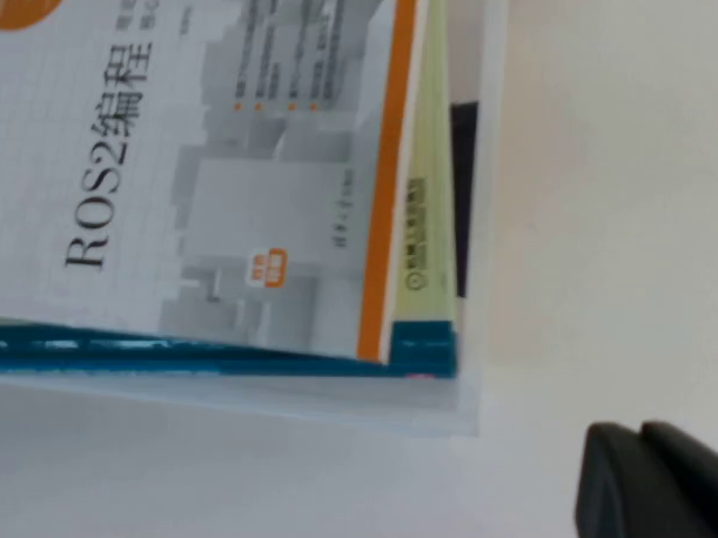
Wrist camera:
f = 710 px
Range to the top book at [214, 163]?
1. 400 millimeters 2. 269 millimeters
2
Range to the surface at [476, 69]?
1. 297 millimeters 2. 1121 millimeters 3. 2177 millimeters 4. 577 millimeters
1
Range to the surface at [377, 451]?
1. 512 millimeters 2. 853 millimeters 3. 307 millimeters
3
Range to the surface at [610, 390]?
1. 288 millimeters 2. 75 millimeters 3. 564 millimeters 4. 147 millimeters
1
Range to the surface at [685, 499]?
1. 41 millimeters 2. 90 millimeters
2
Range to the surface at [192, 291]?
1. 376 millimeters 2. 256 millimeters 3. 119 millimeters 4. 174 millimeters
2
